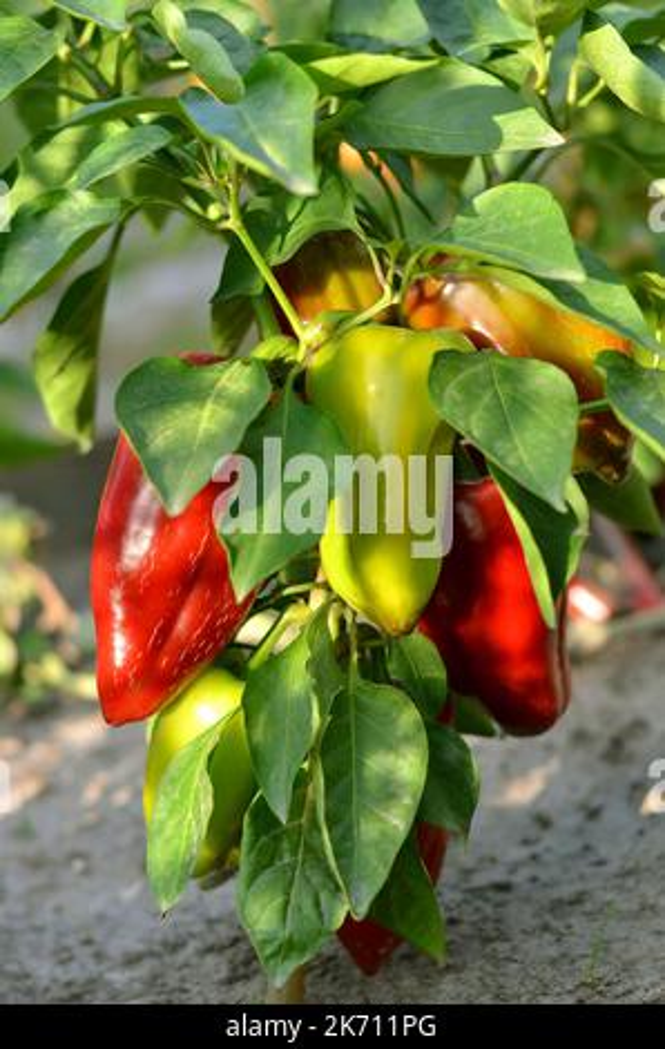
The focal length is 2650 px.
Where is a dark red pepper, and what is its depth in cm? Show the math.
Position in the image: (155, 592)
Opposite edges: (150, 713), (195, 355)
Size in the image = sqrt((195 - 150)**2 + (713 - 355)**2) = 361 px
Real size ~ 11.3 cm
Depth = focal length * real size / size in the image = 2650 * 11.3 / 361 = 83.0 cm
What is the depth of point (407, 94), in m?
0.81
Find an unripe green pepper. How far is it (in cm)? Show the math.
Position in the image: (380, 429)
Opposite edges: (380, 326), (389, 632)
Size in the image = sqrt((389 - 380)**2 + (632 - 326)**2) = 306 px
Real size ~ 9.2 cm
Depth = focal length * real size / size in the image = 2650 * 9.2 / 306 = 79.7 cm
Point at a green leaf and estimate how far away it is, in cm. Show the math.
Position in the image: (371, 784)
Opposite edges: (362, 916), (378, 686)
Size in the image = sqrt((378 - 362)**2 + (916 - 686)**2) = 231 px
Real size ~ 7.0 cm
Depth = focal length * real size / size in the image = 2650 * 7.0 / 231 = 80.3 cm
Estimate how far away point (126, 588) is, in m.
0.84
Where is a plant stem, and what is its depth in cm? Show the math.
Position in the image: (257, 255)
Opposite edges: (233, 166), (302, 342)
Size in the image = sqrt((302 - 233)**2 + (342 - 166)**2) = 189 px
Real size ~ 5.7 cm
Depth = focal length * real size / size in the image = 2650 * 5.7 / 189 = 79.9 cm
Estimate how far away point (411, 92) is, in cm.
81.0
